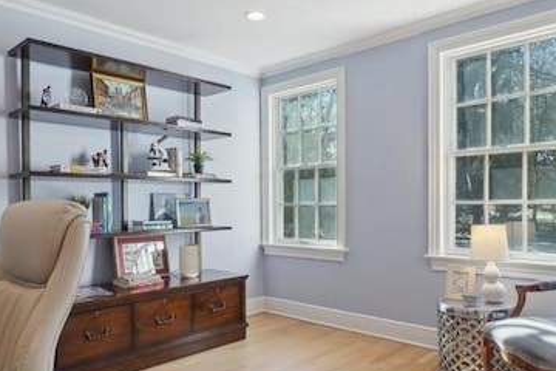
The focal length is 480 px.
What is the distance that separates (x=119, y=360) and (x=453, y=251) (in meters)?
2.45

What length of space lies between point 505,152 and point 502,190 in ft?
0.87

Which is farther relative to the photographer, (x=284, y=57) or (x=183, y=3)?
(x=284, y=57)

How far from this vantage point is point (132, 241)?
3674 millimetres

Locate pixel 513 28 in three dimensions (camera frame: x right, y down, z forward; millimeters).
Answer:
(1553, -1022, 3240)

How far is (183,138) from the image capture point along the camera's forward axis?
422 centimetres

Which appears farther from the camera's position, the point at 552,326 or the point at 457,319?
the point at 457,319

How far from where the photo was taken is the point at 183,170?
4.07 m

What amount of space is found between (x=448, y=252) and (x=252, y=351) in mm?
1633

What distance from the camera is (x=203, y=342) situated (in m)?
3.55

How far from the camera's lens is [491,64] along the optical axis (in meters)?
3.43

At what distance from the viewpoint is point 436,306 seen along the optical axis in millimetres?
3512

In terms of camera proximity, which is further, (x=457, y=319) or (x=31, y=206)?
(x=457, y=319)

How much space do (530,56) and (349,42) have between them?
4.67ft

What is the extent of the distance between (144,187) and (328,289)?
180cm

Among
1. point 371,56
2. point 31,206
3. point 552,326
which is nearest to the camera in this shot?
point 31,206

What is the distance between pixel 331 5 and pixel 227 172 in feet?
5.91

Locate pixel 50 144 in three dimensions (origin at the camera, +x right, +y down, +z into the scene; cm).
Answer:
(-158, -27, 340)

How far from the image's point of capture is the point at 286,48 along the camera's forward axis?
4300 millimetres

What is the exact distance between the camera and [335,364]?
3.19m

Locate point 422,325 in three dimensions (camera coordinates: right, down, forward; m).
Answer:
(1.10, 1.07, 3.55)

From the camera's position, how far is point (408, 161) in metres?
3.74

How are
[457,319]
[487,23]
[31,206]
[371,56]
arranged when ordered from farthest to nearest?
[371,56] → [487,23] → [457,319] → [31,206]
